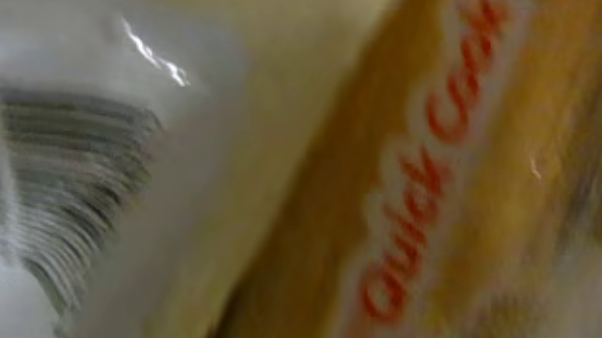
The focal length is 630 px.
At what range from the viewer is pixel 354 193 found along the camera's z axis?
8.1 cm

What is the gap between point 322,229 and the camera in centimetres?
8.2

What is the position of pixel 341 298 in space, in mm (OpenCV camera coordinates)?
(5, 17, 81)

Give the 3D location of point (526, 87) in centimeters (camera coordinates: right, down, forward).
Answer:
(2.9, -1.0, 7.8)

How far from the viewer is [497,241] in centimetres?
7.9

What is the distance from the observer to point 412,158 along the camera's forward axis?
80 mm

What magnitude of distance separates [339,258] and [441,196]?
1.6 cm

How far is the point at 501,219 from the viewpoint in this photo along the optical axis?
0.260 feet

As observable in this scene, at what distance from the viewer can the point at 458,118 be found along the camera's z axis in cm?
7.9

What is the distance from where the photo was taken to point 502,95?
7.8cm

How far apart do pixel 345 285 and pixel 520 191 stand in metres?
0.026

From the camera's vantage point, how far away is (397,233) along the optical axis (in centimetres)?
8.0

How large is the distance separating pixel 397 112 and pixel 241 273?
1.20 inches

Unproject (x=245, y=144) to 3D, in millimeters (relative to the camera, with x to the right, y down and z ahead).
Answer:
(-8, -3, 91)

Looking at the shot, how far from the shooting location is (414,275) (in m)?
0.080

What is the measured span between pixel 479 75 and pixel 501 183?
0.046 ft
